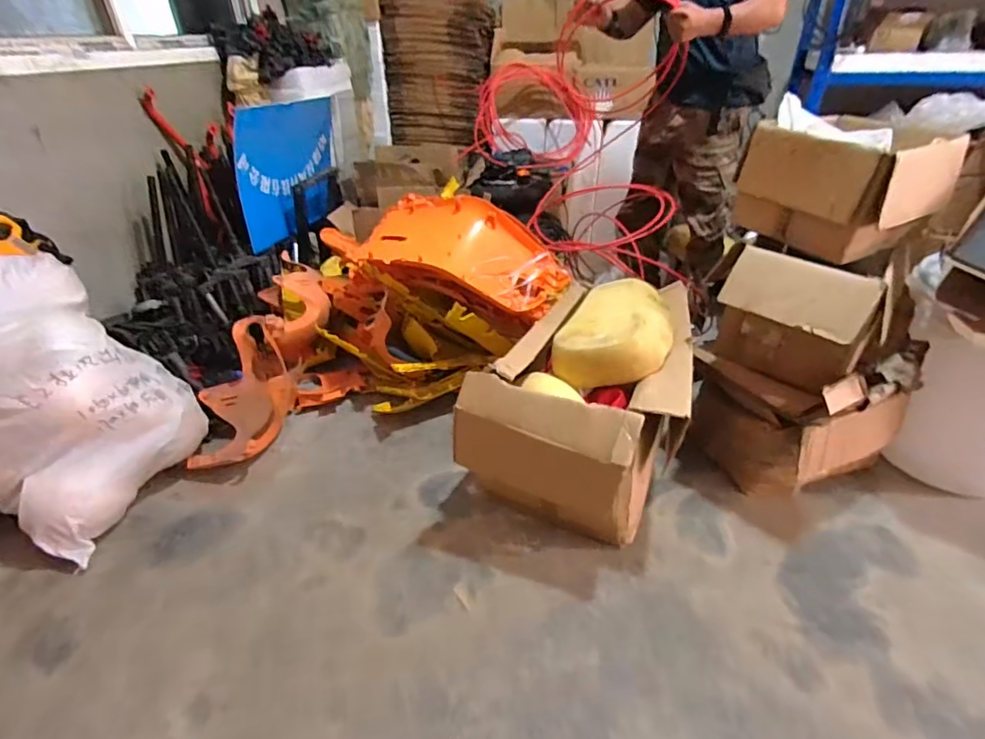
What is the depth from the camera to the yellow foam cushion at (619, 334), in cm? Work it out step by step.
Edge pixels: (554, 336), (673, 335)
True span across the view ≈ 30.0 cm
Span in pixels = √((673 − 554)² + (336 − 335)²) = 119 px
Focal length ≈ 510 px
Distance = focal length × true span ÷ span in pixels = 510 × 30.0 ÷ 119 = 128.6 cm
